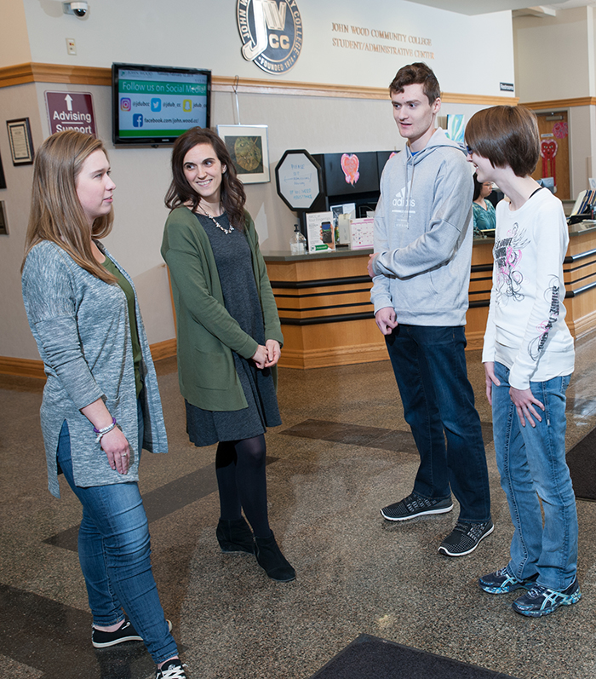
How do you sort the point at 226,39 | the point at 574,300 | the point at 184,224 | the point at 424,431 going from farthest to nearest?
the point at 226,39
the point at 574,300
the point at 424,431
the point at 184,224

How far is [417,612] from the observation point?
7.03ft

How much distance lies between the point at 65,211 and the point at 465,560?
1748 mm

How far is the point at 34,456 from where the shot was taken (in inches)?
160

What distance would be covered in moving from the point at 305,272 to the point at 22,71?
270cm

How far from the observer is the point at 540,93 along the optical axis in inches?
548

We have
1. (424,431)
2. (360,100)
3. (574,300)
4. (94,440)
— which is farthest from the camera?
(360,100)

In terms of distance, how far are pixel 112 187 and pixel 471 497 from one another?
5.38 ft

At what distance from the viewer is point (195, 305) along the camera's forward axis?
2.28 m

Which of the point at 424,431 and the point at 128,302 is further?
the point at 424,431

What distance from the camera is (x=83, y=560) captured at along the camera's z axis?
2.07m

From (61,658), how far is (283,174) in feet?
19.5

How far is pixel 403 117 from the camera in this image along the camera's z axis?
2445mm

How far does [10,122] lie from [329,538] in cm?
464

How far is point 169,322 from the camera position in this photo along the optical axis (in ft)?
21.6

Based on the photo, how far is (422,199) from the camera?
245cm

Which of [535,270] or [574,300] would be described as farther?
[574,300]

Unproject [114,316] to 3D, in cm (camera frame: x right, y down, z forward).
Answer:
(-47, -6, 179)

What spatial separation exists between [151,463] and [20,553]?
1003mm

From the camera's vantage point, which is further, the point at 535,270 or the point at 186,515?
the point at 186,515

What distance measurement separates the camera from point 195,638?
6.98 feet

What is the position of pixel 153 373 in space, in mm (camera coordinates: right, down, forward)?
(-421, 99, 2020)

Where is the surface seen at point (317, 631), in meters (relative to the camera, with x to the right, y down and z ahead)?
(0.06, 0.89, 2.10)
